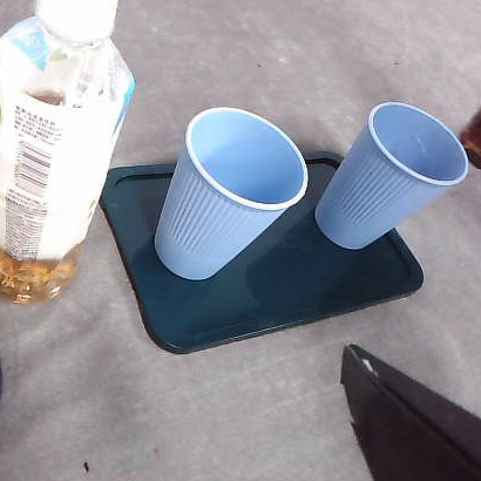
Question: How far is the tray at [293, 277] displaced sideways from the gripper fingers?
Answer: Right by 4 inches

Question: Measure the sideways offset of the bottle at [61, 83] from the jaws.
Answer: Left by 2 inches

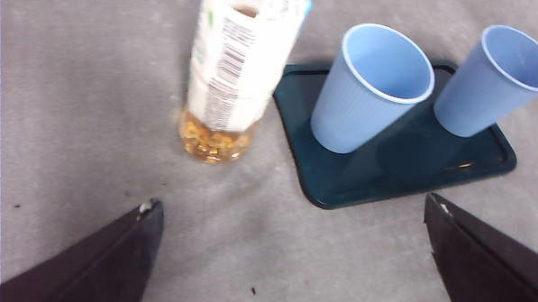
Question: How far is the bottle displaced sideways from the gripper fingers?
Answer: Left by 1 inch

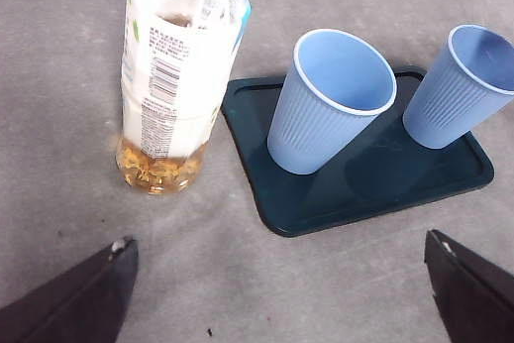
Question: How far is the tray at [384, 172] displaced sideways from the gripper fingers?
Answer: Right by 4 inches

